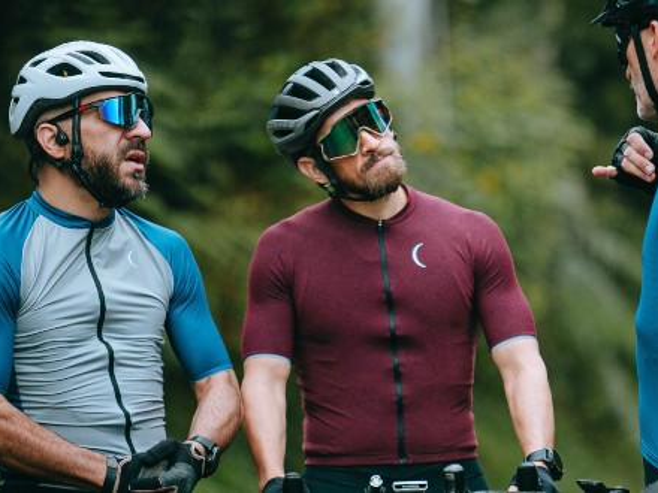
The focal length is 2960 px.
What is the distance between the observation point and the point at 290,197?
2022cm

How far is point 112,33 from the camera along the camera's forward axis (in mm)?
18289

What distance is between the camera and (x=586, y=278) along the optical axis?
94.4 ft

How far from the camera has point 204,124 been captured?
19.5 meters

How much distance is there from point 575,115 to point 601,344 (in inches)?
271

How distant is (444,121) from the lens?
24702 mm

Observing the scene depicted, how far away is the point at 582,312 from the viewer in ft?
92.3

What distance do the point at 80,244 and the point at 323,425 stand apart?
4.29 feet

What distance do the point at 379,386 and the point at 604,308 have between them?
18.1m

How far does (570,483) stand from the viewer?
88.1 feet

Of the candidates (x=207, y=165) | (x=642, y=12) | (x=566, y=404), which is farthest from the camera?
(x=566, y=404)

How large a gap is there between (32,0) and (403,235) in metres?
7.46

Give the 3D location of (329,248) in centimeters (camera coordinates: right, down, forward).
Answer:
(0, 1, 1117)

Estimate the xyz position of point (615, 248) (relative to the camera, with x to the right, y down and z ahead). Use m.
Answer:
(3.01, 0.02, 31.06)

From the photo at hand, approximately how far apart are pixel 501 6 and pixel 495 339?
2243cm

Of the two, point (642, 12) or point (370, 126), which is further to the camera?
point (370, 126)

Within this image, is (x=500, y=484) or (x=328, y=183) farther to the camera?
(x=500, y=484)

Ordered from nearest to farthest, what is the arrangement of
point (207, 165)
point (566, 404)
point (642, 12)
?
point (642, 12) < point (207, 165) < point (566, 404)

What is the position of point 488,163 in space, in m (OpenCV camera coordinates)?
(1.38, -0.72, 25.75)

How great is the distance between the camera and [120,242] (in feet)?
33.9

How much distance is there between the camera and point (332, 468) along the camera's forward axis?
1085 cm

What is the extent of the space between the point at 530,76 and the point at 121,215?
18.6 meters

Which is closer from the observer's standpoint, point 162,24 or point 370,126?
point 370,126
